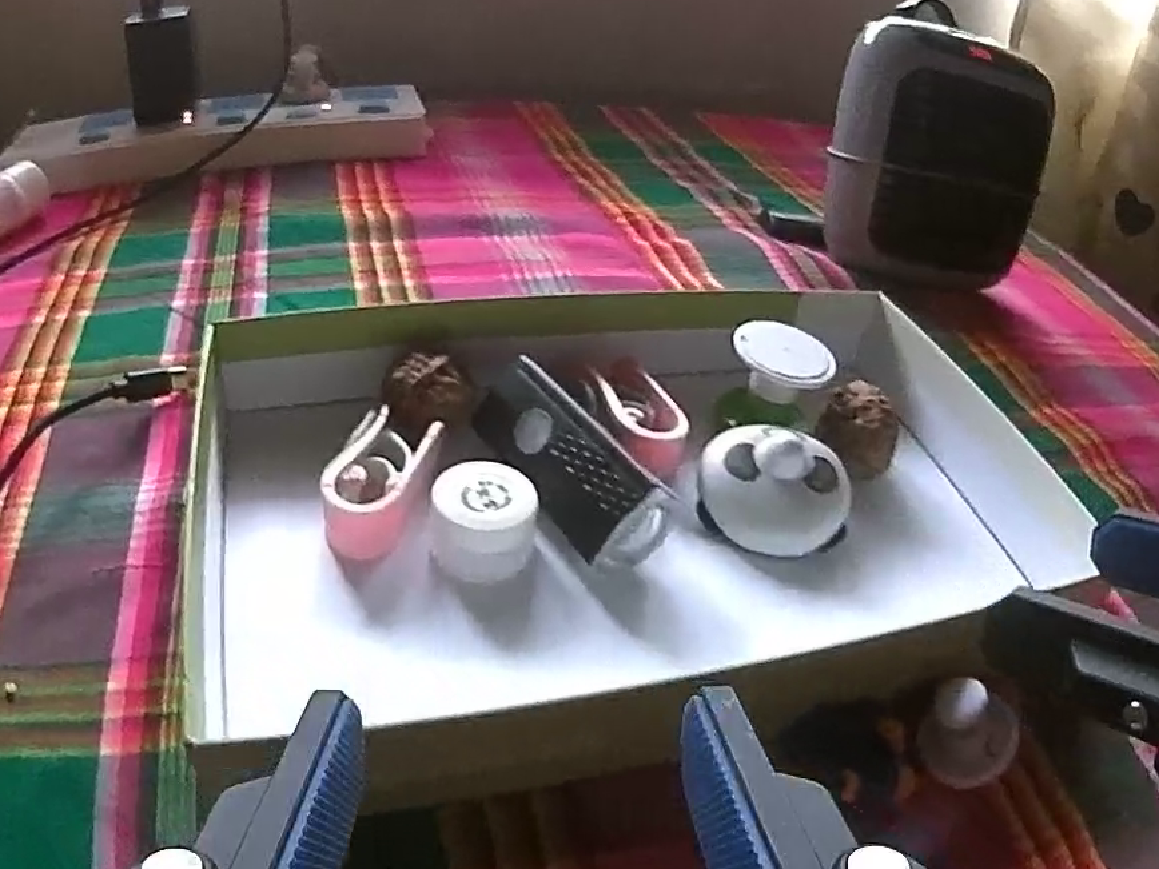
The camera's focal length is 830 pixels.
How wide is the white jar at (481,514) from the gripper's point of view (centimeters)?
I'd put it at 2.7 centimeters.
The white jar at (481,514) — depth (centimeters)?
Around 20.4 centimeters.
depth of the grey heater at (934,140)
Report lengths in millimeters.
Looks like 327 millimeters.
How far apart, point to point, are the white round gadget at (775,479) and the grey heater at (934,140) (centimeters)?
Around 22.7 centimeters.
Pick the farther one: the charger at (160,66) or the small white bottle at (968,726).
The charger is further away.
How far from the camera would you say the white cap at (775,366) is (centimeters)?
It's 24.4 centimeters away.
